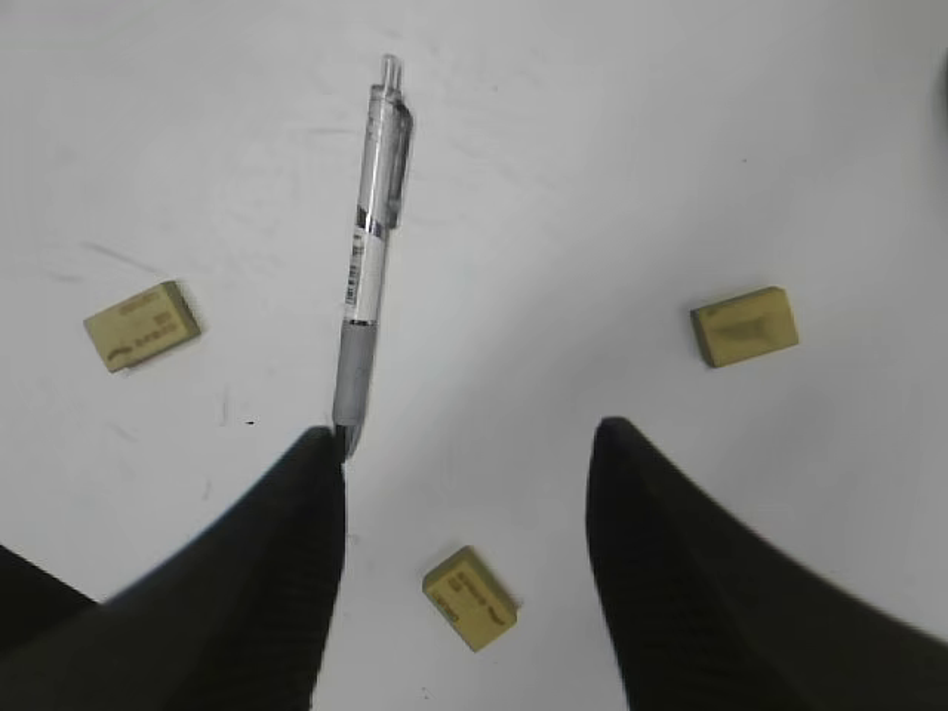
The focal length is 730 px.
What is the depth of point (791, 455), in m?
0.278
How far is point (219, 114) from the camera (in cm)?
25.5
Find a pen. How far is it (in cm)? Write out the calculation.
Location: (368, 252)
Endpoints: (349, 457), (398, 58)
Apparent size = sqrt((398 - 349)^2 + (457 - 58)^2) = 402 px
True size: about 14.5 cm
Depth = focal length * true size / apparent size = 730 * 14.5 / 402 = 26.3 cm
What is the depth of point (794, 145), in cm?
26.3
